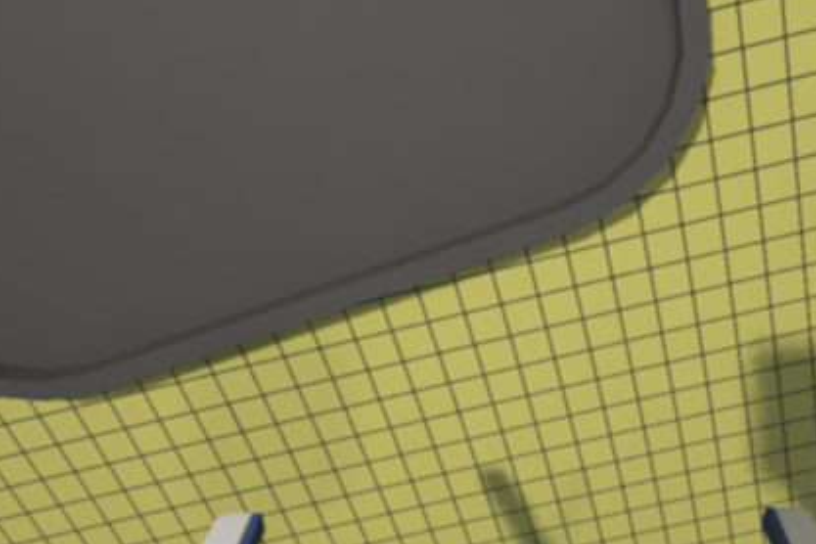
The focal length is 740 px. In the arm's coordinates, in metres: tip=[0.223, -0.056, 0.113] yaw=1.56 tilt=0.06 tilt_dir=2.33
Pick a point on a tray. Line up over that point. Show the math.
Tray: pixel (261, 61)
Going straight down, the gripper lands at: (497, 274)
Offset right in the picture: about -0.060 m
Offset up in the picture: about 0.063 m
Picture right, in the arm's axes = (cos(yaw), sin(yaw)) = (cos(1.56), sin(1.56)) = (0.011, 1.000)
Picture up, in the arm's axes = (-sin(yaw), cos(yaw)) = (-1.000, 0.011)
Move = offset right * picture right + offset up * picture up = -0.060 * (0.011, 1.000) + 0.063 * (-1.000, 0.011) = (-0.064, -0.059) m
New position = tip + move = (0.223, -0.056) + (-0.064, -0.059) = (0.159, -0.115) m
Distance to move = sqrt((-0.064)^2 + (-0.059)^2) = 0.087 m
Lined up before moving (within 0.02 m)? 0.087 >= 0.02, so no
